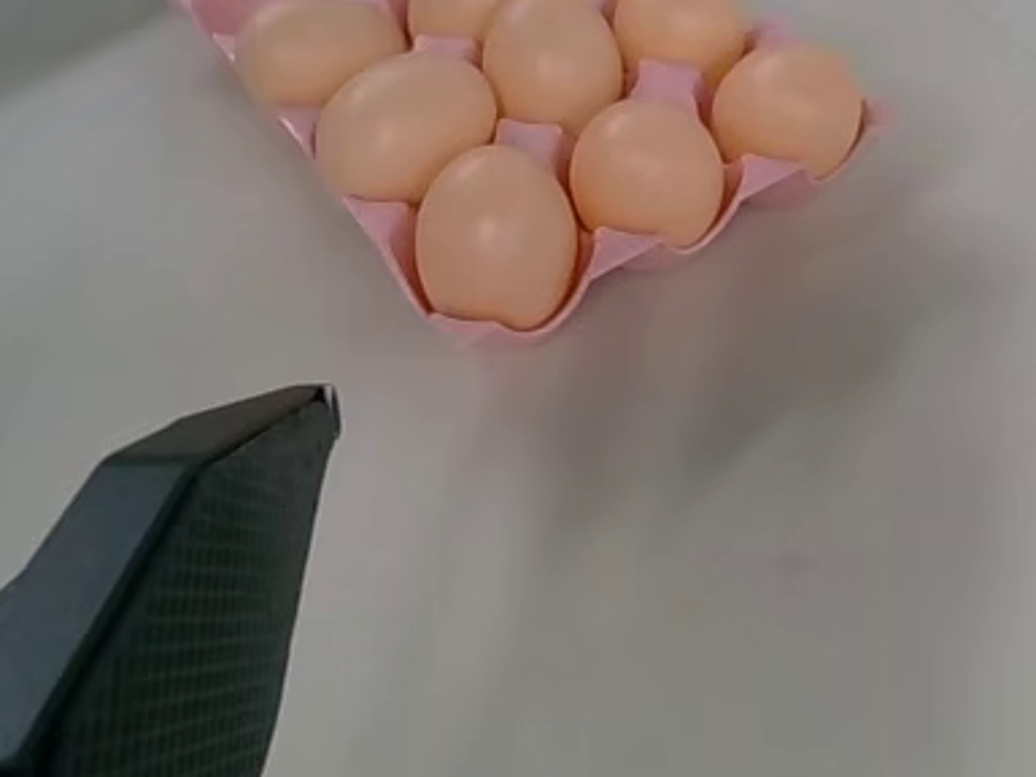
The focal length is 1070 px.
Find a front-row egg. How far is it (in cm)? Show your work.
Location: (495, 225)
Endpoints: (480, 319), (516, 150)
Apparent span = √((516 − 480)² + (319 − 150)²) = 173 px
Actual span ≈ 4.3 cm
Depth = focal length × actual span / apparent span = 1070 × 4.3 / 173 = 26.6 cm
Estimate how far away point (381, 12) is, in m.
0.326
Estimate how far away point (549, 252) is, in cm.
25.9
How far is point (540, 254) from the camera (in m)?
0.258
